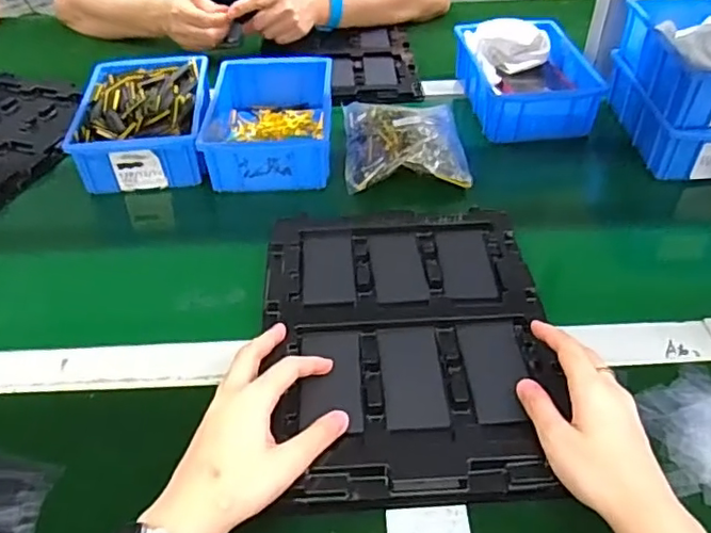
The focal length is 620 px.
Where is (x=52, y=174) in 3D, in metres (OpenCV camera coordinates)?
(-0.355, -0.108, 0.725)

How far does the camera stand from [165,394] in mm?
472

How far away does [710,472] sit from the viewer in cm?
40.9

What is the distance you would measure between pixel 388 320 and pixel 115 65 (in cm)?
53.2

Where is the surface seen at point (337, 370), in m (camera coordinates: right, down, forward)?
(-0.013, 0.076, 0.452)

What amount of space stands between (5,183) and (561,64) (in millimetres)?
681

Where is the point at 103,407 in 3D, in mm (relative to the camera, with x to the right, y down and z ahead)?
(-189, 106, 463)

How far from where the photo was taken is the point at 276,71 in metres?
0.766

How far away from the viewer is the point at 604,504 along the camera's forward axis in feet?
1.149

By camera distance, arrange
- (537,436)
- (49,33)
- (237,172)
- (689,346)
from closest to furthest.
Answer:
(537,436), (689,346), (237,172), (49,33)

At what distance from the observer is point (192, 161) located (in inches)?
25.90

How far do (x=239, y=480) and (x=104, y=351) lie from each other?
0.708 feet

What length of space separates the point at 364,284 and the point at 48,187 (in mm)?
438

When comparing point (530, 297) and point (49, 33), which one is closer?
point (530, 297)

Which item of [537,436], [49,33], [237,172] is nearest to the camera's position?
[537,436]

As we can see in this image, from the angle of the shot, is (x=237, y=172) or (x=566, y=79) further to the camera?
(x=566, y=79)

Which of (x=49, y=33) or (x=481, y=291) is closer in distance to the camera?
(x=481, y=291)

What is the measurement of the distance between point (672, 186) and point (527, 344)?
344mm

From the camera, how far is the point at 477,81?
75.3 centimetres

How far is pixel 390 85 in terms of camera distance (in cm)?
82.8

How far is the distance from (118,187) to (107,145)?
47 millimetres

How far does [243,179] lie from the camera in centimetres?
65.2

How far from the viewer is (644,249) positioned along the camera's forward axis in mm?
738
